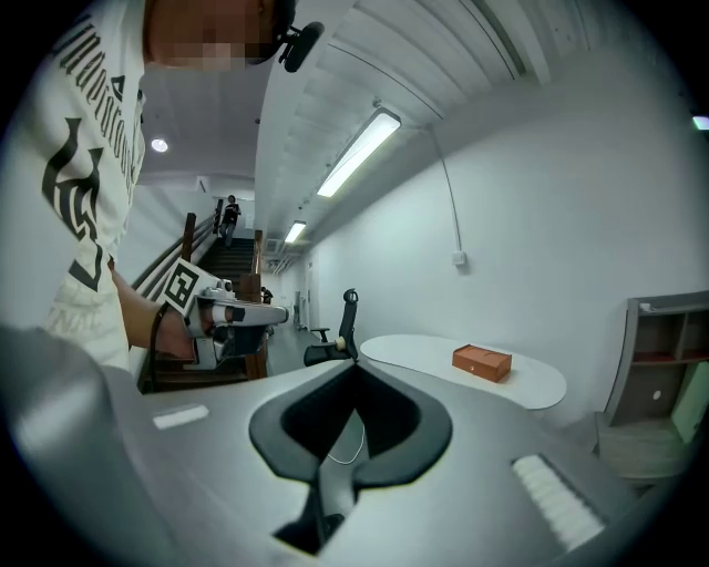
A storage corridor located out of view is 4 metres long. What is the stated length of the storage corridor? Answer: The storage corridor is stated to be 4 metres long.
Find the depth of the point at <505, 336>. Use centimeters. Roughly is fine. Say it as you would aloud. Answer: seventy-eight centimetres
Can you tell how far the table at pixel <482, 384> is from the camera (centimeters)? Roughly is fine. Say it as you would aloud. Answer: fifty-one centimetres
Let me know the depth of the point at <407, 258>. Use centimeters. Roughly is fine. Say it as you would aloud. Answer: one hundred forty-nine centimetres
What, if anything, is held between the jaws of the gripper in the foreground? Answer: Nothing
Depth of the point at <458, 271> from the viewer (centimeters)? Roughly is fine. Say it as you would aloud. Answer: one hundred seven centimetres
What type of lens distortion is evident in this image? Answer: Strong fisheye distortion
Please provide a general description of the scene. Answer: The photograph shows a white-walled indoor space containing an oval white table with an orange-brown box on it, a black office chair and a shelving unit at the right. A person in a printed white shirt stands at the left near a hand-held device bearing a black-and-white marker. A staircase rises in the background, with another person on it.
